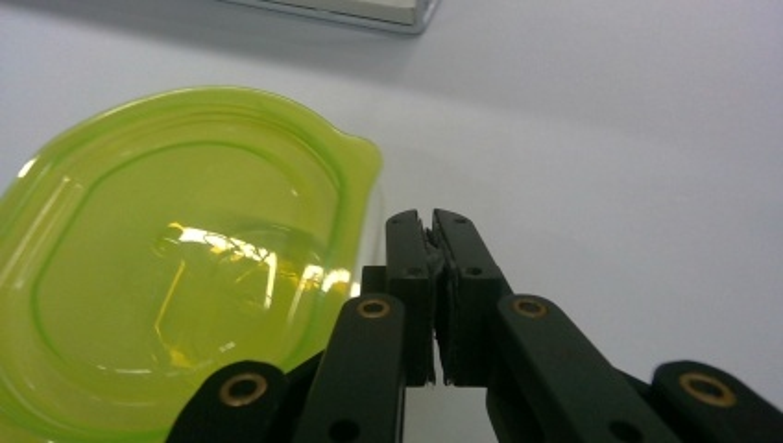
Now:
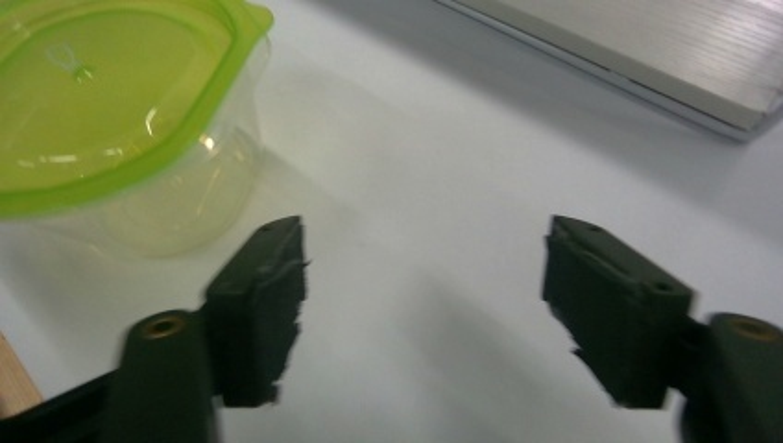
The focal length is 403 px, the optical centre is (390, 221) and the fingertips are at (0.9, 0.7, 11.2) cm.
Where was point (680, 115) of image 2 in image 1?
[372, 27]
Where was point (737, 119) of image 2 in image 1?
[402, 18]
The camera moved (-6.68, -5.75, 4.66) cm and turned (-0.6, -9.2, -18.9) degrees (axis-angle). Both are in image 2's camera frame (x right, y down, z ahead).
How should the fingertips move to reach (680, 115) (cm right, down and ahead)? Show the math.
In image 1: (372, 27)
Lens distortion: small
Corrected for the turn = (372, 27) rotated by (0.6, 9.2, 18.9) degrees = (502, 34)
Parallax in x = 502 - 680 = -178 px
Pixels from centre = 502 - 390 = 112 px
Depth = (focal length * move right - pixels from centre * move ahead) / parallax = (403 * (-6.68) - 112 * 4.66) / (-178) = (-2692.04 - 521.92) / (-178) = -3213.96 / (-178) = 18.1 cm
Right of the camera: about 13.2 cm
Down from the camera: about -4.8 cm
Offset = (right, down, depth) - fingertips = (13.2, -4.8, 18.1) - (0.9, 0.7, 11.2) = (12.3, -5.5, 6.9) cm
Between the fingers? no
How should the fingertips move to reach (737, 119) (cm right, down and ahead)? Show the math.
In image 1: (402, 18)
Lens distortion: small
Corrected for the turn = (402, 18) rotated by (0.6, 9.2, 18.9) degrees = (536, 32)
Parallax in x = 536 - 737 = -201 px
Pixels from centre = 536 - 390 = 146 px
Depth = (focal length * move right - pixels from centre * move ahead) / parallax = (403 * (-6.68) - 146 * 4.66) / (-201) = (-2692.04 - 680.36) / (-201) = -3372.4 / (-201) = 16.8 cm
Right of the camera = (x - centre x) * depth / focal length = (737 - 390) * 16.8 / 403 = 14.5 cm
Down from the camera = (y - centre y) * depth / focal length = (119 - 221) * 16.8 / 403 = -4.3 cm
Offset = (right, down, depth) - fingertips = (14.5, -4.3, 16.8) - (0.9, 0.7, 11.2) = (13.6, -5.0, 5.6) cm
Between the fingers? no
